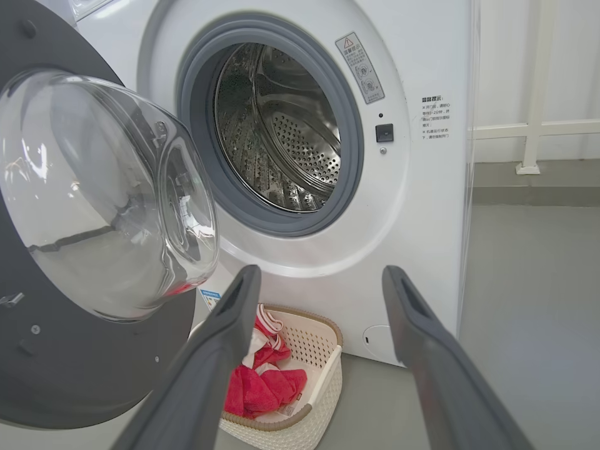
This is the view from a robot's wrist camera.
more remote of point (430, 180) and point (584, 324):
Point (584, 324)
point (216, 37) z-depth:
16 inches
point (361, 300) vs point (167, 305) nearer camera:
Point (167, 305)
point (45, 189) or point (181, 63) farther away:
Point (181, 63)
true distance point (45, 189) to point (181, 63):
12 inches
